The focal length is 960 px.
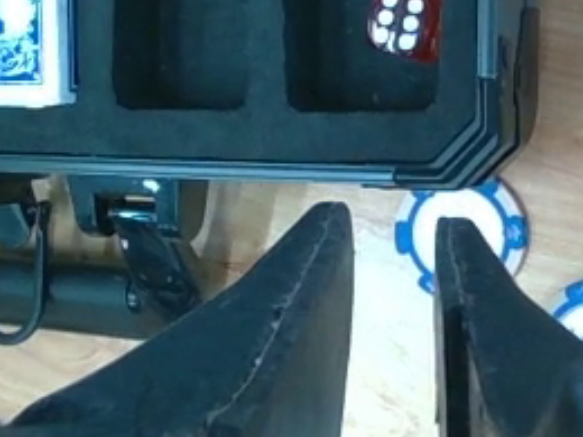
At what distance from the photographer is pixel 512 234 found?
10.80 inches

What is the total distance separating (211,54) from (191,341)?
0.188 meters

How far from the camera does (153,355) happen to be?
0.093 m

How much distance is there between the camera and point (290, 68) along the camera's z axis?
9.70 inches

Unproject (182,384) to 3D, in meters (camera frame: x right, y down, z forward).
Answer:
(-0.009, 0.013, 0.083)

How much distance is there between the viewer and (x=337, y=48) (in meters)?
0.253

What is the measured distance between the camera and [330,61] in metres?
0.254

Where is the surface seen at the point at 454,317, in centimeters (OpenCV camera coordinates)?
(1.7, 1.0, 9.8)

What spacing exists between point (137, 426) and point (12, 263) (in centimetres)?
27.2

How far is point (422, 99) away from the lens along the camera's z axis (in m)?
0.243

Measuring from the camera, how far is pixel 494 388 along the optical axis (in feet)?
0.256

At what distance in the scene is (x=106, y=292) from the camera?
313mm

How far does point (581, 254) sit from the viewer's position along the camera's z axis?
0.269 metres

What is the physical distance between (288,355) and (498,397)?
0.027 metres

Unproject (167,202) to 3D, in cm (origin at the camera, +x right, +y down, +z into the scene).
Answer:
(-3.3, -0.5, 26.9)

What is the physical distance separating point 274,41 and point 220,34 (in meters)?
0.032

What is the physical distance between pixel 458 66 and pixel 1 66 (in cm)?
12.9

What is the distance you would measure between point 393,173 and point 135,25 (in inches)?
3.47
